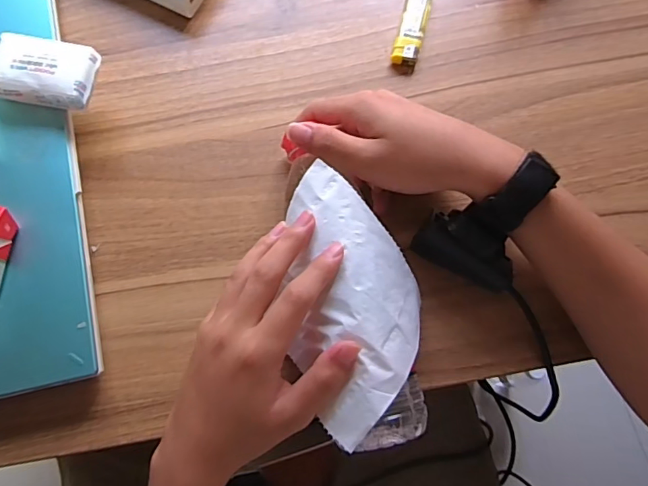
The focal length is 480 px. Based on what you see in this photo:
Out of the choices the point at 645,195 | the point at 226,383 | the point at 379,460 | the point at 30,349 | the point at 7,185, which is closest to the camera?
the point at 226,383

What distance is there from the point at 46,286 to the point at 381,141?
10.05 inches

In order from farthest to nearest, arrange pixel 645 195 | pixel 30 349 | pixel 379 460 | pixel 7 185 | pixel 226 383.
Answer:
1. pixel 379 460
2. pixel 645 195
3. pixel 7 185
4. pixel 30 349
5. pixel 226 383

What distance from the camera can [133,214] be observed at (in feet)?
1.229

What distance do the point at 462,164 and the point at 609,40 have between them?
0.231 meters

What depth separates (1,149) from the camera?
1.179 feet

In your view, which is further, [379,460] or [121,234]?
[379,460]

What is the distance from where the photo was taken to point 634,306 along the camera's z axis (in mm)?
307

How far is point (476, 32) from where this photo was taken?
43.2 centimetres

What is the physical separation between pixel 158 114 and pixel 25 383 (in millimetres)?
229

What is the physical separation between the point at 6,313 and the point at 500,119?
40.8 cm

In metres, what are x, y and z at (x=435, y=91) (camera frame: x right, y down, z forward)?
(0.093, -0.127, 0.414)

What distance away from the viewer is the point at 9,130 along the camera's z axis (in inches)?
14.27

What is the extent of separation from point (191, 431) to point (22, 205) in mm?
215

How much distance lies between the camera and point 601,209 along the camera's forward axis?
0.397m

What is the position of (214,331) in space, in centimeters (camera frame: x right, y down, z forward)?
(-7.0, 5.6, 29.9)

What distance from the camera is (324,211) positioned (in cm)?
31.5

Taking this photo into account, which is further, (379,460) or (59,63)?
(379,460)

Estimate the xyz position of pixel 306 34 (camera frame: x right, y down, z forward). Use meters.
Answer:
(-0.016, -0.181, 0.423)

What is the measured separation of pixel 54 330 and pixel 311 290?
188 millimetres

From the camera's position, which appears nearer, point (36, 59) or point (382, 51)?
point (36, 59)

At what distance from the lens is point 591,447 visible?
1041 millimetres

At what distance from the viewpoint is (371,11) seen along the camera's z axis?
43.0cm
